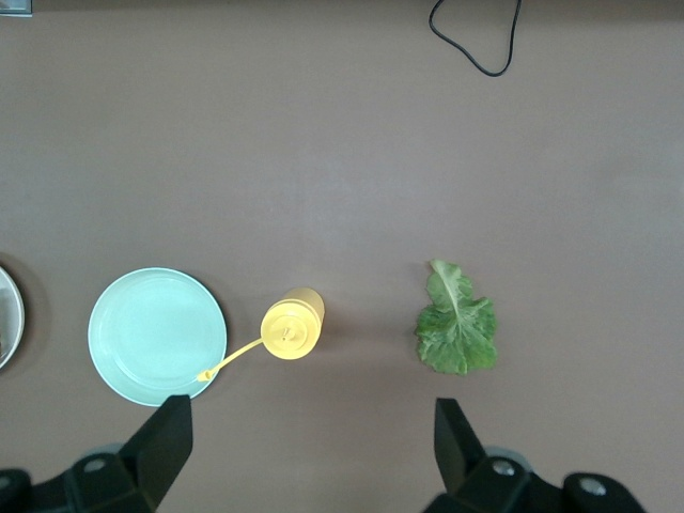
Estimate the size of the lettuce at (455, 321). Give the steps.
True size ≈ 15.6 cm
Edges: (455, 265), (455, 373)
Size in pixels = 373 - 265 = 108 px
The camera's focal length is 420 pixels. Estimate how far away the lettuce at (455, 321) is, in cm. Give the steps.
Depth = focal length · true size / size in pixels = 420 · 15.6 / 108 = 60.7 cm
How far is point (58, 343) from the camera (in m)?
0.612
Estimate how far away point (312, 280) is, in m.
0.603
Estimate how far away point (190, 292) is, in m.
0.596
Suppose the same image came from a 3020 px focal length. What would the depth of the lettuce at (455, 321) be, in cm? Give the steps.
Depth = focal length · true size / size in pixels = 3020 · 15.6 / 108 = 436.2 cm
